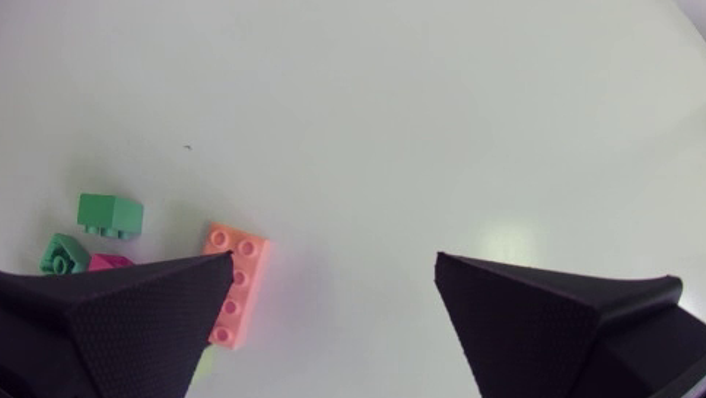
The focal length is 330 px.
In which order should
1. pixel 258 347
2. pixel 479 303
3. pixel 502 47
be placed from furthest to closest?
1. pixel 502 47
2. pixel 258 347
3. pixel 479 303

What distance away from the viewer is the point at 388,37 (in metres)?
0.210

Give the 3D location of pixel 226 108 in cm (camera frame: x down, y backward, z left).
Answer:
(-5.7, -19.4, 8.0)

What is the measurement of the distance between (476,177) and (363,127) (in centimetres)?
7.5

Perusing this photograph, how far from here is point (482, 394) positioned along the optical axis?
0.080 meters

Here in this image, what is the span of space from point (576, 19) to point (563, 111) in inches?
4.83

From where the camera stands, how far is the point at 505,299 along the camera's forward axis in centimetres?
7.3

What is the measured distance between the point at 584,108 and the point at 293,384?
281 mm

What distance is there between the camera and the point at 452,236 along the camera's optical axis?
0.186 meters

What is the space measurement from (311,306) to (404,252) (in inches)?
2.34

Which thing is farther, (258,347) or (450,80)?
(450,80)

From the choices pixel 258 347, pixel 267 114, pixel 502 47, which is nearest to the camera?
pixel 258 347

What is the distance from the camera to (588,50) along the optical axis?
22.4 centimetres

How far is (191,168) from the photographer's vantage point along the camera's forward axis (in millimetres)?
186

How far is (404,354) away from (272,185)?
0.123 metres

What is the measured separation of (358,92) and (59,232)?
239 mm

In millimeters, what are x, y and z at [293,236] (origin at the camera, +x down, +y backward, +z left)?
(21, -182, 33)

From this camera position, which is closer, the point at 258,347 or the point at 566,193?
the point at 258,347

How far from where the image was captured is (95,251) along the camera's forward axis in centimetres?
17.1

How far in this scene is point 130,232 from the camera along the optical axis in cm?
16.5

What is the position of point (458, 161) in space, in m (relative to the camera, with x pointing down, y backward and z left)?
(-0.022, -0.195, -0.065)

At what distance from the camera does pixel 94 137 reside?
186 millimetres

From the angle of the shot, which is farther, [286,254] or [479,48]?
[479,48]
